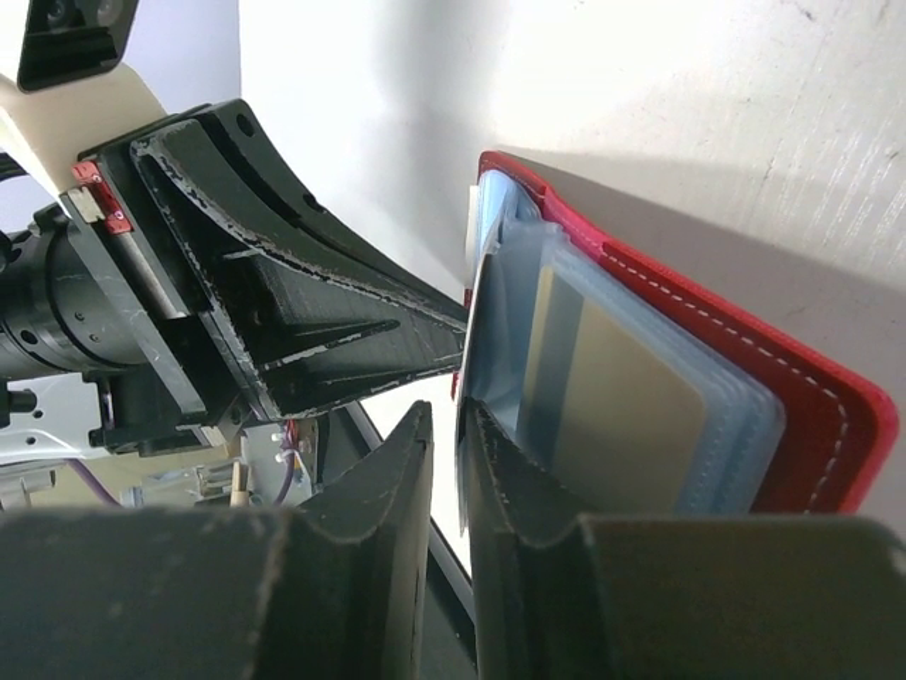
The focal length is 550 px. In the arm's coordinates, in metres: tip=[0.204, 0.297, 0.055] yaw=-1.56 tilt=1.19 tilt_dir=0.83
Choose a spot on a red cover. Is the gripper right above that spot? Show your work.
Red cover: pixel (851, 454)
Where the gripper would land: (575, 390)
Error right in the image ≈ 0.088 m
Error up in the image ≈ 0.015 m, ignoring height (the point only appears below the landing spot because of the viewpoint)
Image right, in the arm's axes = (cos(yaw), sin(yaw)) = (cos(-1.56), sin(-1.56)) = (0.011, -1.000)
Image up, in the arm's axes = (-sin(yaw), cos(yaw)) = (1.000, 0.011)
Move = error right × image right + error up × image up = 0.088 × (0.011, -1.000) + 0.015 × (1.000, 0.011) = (0.016, -0.088) m
Goal = tip + move = (0.204, 0.297) + (0.016, -0.088) = (0.220, 0.209) m
Length of the move = √(0.016² + (-0.088)²) = 0.089 m
Lined up (within 0.02 m)? 0.089 ≥ 0.02, so no
